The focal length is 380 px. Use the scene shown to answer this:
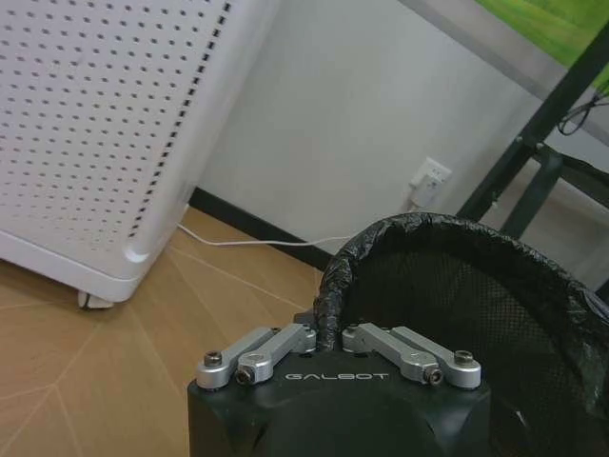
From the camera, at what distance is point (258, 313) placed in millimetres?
802

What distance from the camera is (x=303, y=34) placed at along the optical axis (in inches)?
34.29

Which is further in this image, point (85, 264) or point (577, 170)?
point (577, 170)

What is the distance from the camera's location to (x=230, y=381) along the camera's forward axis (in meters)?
0.142

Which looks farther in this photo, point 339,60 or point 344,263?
point 339,60

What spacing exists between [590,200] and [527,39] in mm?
493

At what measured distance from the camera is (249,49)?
0.501 m

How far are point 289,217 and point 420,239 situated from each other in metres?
0.816

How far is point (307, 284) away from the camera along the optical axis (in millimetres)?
1022

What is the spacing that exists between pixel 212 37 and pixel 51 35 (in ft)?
0.565

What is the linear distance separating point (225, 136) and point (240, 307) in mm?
450

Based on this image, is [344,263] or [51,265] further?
[51,265]

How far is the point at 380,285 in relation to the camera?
25.9 centimetres

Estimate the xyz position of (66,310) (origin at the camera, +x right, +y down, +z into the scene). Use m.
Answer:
(-0.363, 0.118, 0.558)

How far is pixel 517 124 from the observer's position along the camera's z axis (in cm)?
96.0

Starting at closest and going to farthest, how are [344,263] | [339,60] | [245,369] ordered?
1. [245,369]
2. [344,263]
3. [339,60]

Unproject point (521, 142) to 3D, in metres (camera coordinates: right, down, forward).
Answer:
(0.488, -0.206, 0.841)

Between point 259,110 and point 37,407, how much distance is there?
74.9 centimetres

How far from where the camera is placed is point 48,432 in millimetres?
418

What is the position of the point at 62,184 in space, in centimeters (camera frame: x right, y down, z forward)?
(-30.8, -6.2, 46.7)

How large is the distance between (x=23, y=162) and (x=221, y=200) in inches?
23.25

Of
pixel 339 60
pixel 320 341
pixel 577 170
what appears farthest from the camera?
pixel 339 60

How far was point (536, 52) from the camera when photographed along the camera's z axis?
89.1 centimetres
